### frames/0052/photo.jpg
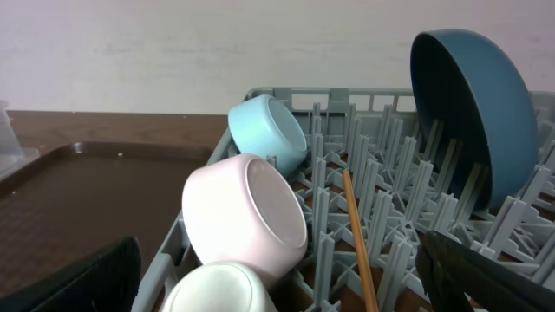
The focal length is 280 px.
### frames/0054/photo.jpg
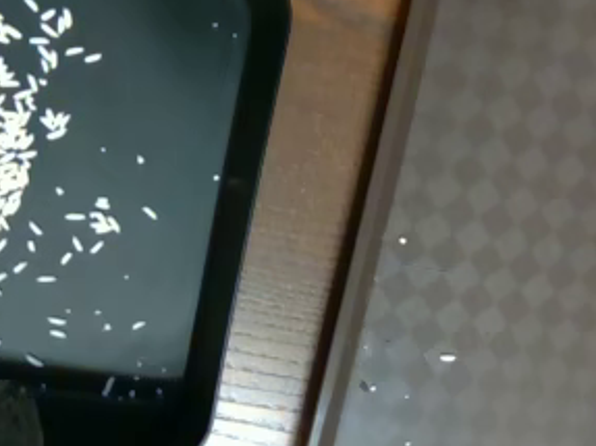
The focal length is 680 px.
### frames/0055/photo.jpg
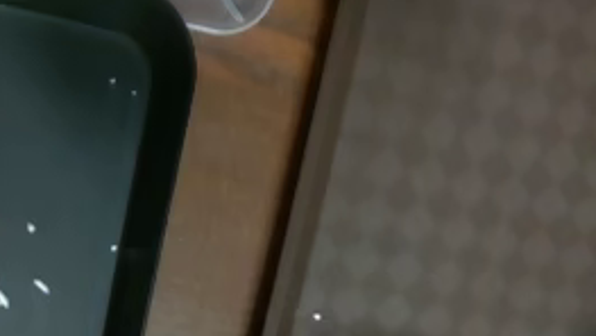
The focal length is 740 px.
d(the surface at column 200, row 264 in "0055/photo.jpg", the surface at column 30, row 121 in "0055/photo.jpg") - 0.077 m.
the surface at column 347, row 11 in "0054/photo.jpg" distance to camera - 0.256 m.
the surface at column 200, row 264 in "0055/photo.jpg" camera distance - 0.263 m.
